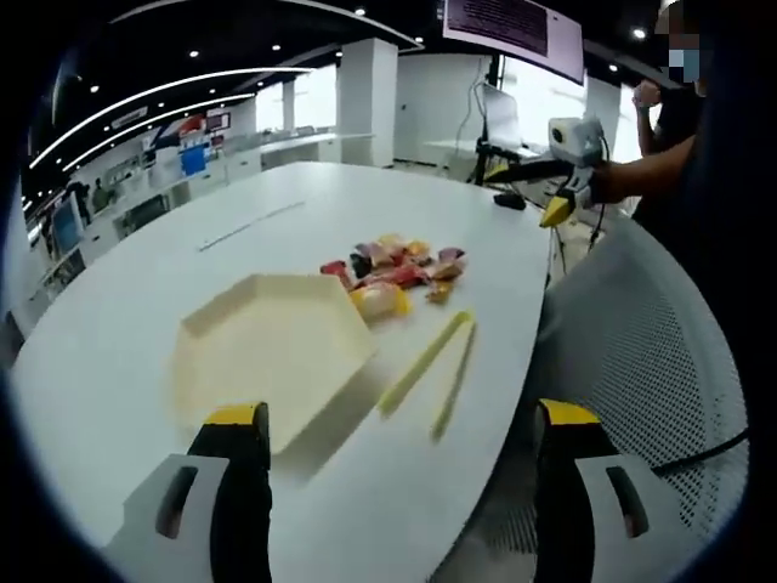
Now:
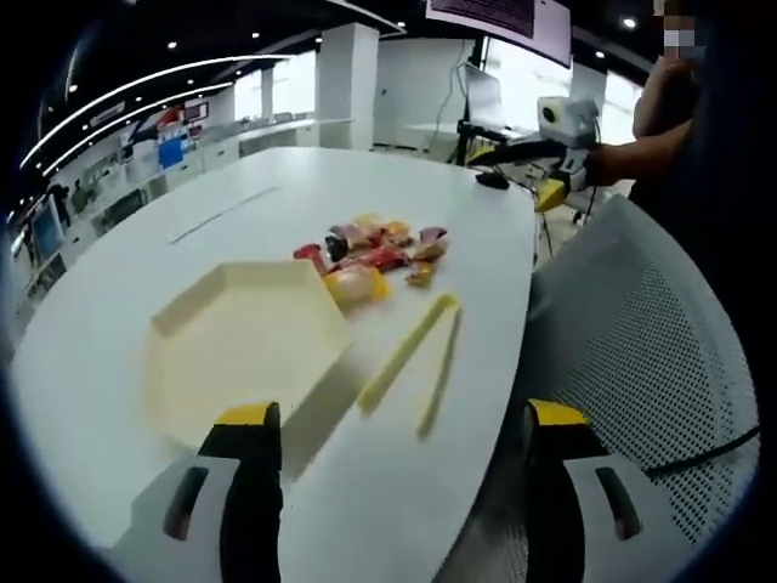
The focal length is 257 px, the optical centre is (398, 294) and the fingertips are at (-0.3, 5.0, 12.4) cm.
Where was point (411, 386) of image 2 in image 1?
[426, 394]
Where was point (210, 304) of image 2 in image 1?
[240, 310]
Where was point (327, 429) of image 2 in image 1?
[346, 431]
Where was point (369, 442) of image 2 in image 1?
[385, 445]
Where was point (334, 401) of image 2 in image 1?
[355, 406]
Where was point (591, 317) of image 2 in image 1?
[596, 334]
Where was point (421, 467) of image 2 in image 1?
[431, 468]
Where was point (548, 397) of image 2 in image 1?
[558, 399]
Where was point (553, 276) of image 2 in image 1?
[564, 296]
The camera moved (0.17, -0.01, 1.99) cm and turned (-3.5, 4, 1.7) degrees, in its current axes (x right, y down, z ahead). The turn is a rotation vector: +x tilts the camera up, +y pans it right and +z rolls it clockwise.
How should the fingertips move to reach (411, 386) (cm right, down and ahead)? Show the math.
Same point in image 1: (426, 394)
Lens distortion: too large to triangulate
Depth by eye ≈ 19.2 cm
Right of the camera ≈ 1.0 cm
Down from the camera ≈ 7.2 cm
From the fingertips = (right, down, depth) − fingertips = (1.0, 7.2, 19.2) − (-0.3, 5.0, 12.4) = (1.3, 2.2, 6.8) cm
If I closed now, would that point be between the fingertips? no
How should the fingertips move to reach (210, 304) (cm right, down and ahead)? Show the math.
Same point in image 1: (240, 310)
Lens distortion: too large to triangulate
Depth by eye ≈ 22.7 cm
Right of the camera ≈ -20.7 cm
Down from the camera ≈ 1.0 cm
From the fingertips = (right, down, depth) − fingertips = (-20.7, 1.0, 22.7) − (-0.3, 5.0, 12.4) = (-20.4, -4.0, 10.3) cm
If I closed now, would that point be between the fingertips? no
